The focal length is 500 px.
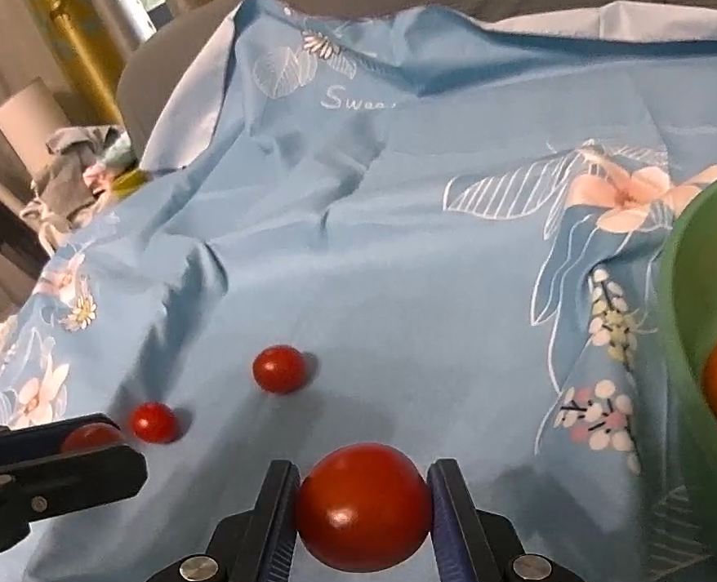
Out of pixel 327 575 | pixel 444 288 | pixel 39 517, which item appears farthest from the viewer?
pixel 444 288

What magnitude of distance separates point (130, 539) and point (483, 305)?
0.232 meters

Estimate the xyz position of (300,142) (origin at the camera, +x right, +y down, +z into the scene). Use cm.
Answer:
(-6.2, -15.9, 52.0)

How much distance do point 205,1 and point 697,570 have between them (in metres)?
1.152

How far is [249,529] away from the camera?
87mm

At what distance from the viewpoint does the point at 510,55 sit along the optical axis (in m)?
0.489

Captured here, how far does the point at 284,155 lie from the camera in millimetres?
490

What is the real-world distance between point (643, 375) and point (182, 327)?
0.289 metres

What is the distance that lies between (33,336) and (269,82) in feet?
1.289

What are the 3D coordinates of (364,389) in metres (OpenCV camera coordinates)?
(0.003, 0.050, 0.254)

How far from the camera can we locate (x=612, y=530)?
0.127 metres

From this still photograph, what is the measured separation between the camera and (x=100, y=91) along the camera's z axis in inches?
42.94

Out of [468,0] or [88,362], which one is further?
[468,0]

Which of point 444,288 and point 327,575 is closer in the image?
point 327,575

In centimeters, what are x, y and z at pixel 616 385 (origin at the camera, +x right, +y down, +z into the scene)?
(9.3, 3.2, 16.2)

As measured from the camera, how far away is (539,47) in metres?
0.476

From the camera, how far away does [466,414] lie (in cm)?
21.9

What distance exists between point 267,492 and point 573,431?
0.115 metres

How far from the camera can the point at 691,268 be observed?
16.0cm

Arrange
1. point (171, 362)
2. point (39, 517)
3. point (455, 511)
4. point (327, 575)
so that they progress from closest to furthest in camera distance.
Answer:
point (455, 511)
point (39, 517)
point (327, 575)
point (171, 362)

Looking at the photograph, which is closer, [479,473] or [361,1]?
[479,473]

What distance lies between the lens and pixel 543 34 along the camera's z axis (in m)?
0.456

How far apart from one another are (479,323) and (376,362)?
2.31 inches
